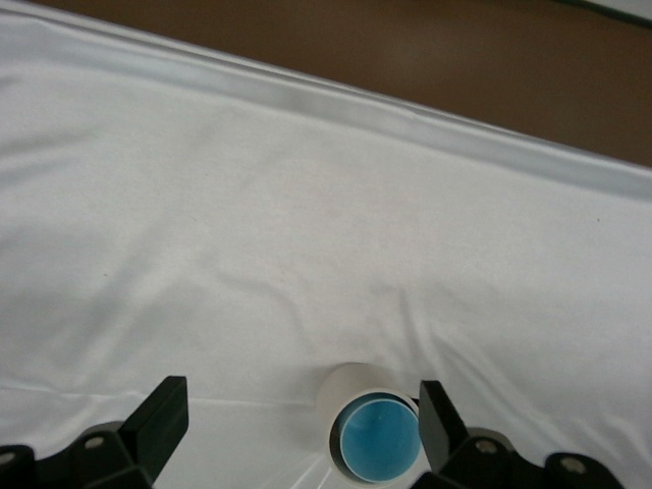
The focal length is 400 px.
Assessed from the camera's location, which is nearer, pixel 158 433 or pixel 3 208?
pixel 158 433

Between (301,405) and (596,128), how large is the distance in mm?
484

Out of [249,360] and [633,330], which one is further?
[633,330]

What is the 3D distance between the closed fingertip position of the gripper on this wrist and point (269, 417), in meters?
0.290

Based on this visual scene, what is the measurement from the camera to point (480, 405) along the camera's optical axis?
0.466 m

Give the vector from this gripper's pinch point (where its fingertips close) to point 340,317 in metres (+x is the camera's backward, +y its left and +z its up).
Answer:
(-0.269, -0.023, -0.013)

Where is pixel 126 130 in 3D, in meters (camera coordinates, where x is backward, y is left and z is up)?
(-0.389, 0.201, 0.117)

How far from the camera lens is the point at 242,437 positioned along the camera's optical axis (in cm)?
41.9

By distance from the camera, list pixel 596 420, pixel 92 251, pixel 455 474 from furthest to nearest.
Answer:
pixel 596 420 → pixel 92 251 → pixel 455 474

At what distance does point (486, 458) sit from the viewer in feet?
0.325

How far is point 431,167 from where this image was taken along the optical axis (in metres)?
0.446

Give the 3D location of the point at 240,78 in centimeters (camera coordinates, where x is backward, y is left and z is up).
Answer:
(-40.6, 9.1, 17.6)

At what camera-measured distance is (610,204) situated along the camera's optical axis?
48.8 centimetres

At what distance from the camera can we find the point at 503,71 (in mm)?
459

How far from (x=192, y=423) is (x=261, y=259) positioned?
0.610 ft

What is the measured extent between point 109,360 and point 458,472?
0.396m

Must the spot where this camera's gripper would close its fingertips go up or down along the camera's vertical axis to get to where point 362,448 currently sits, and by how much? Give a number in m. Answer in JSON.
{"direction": "down", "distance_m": 0.118}

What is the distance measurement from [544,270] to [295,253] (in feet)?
0.989

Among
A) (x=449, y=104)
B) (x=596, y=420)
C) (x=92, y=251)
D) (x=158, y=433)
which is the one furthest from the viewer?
(x=596, y=420)

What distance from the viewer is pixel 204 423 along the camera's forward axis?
41.2 cm

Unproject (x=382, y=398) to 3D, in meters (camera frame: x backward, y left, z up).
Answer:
(-0.337, -0.046, -0.128)

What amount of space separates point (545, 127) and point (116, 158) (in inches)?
18.90

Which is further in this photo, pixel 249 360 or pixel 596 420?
pixel 596 420

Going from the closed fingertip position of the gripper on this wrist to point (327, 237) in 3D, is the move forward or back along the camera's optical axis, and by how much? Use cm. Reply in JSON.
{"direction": "forward", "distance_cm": 26.4}

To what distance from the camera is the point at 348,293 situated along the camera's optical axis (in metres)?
0.434

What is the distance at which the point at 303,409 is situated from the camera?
0.430m

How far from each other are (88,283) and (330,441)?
0.279 m
